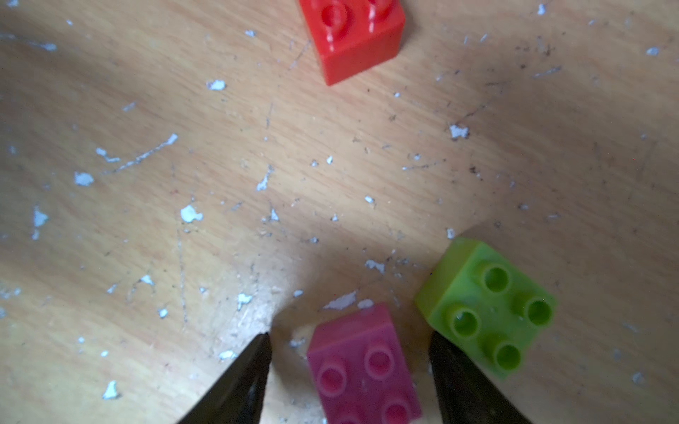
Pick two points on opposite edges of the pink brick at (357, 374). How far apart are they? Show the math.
Actual size ≈ 3.0 cm
Opposite edges: (316, 388), (404, 360)
Size in pixels = √((404 − 316)² + (388 − 360)²) = 92 px
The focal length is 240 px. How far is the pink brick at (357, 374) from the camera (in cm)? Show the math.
Depth = focal length × actual size / size in pixels = 240 × 3.0 / 92 = 7.8 cm
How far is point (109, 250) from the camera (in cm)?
10.3
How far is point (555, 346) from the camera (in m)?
0.10
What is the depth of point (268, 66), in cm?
10.2
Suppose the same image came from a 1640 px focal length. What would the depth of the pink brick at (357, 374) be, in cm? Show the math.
Depth = focal length × actual size / size in pixels = 1640 × 3.0 / 92 = 53.5 cm
